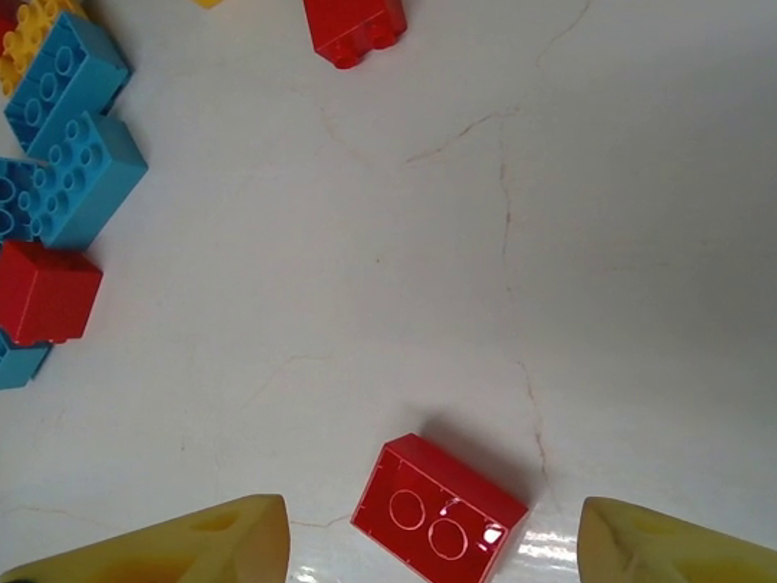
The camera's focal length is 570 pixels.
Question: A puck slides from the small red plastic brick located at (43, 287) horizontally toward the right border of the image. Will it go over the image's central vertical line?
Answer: Yes

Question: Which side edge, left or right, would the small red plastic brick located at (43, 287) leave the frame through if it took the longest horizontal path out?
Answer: Right

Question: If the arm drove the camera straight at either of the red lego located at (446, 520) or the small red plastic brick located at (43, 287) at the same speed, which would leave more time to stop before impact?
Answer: The small red plastic brick

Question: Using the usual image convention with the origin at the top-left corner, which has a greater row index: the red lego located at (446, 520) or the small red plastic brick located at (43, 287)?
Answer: The red lego

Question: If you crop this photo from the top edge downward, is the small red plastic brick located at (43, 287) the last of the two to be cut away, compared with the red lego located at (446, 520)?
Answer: No

